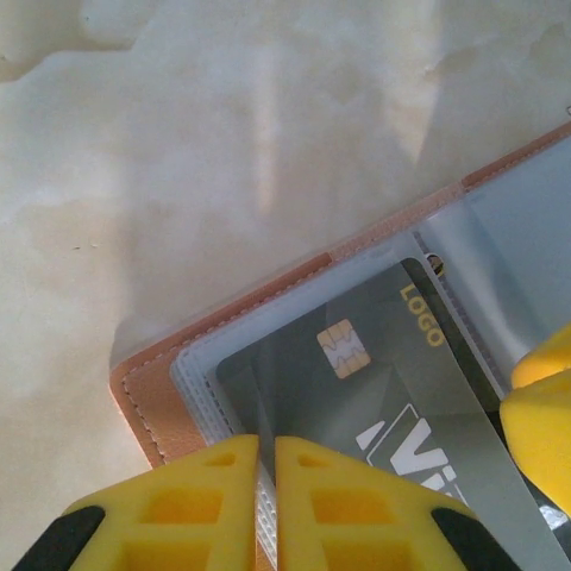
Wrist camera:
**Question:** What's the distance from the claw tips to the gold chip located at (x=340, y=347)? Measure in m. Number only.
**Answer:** 0.03

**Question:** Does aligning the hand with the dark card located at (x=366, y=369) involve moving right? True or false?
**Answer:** true

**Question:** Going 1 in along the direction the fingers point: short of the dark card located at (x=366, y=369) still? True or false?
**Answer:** false

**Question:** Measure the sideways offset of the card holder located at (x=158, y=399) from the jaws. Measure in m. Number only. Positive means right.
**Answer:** -0.02

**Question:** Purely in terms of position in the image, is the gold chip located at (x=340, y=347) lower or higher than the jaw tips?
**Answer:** higher

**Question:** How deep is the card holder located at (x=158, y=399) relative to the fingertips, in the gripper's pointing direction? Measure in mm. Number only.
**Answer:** 9

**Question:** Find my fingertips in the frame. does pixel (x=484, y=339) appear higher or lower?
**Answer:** higher

